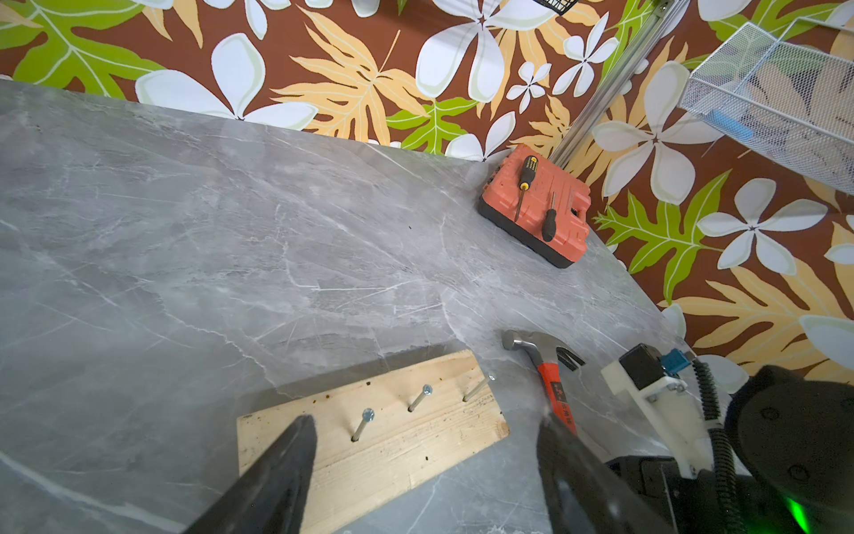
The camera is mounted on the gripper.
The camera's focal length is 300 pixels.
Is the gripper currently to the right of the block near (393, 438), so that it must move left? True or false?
True
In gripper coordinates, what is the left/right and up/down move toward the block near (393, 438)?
0.023 metres left / 0.123 metres down
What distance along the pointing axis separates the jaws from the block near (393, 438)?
Around 0.083 metres
